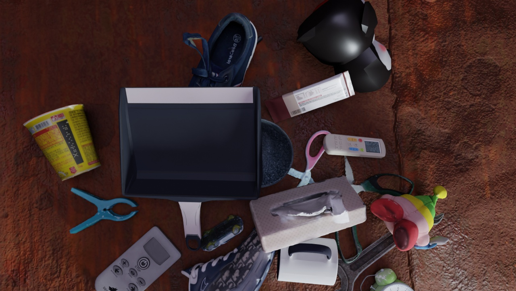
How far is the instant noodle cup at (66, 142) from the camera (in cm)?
64.2
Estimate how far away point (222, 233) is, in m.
0.66
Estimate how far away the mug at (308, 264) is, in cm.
64.0
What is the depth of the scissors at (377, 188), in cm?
69.6
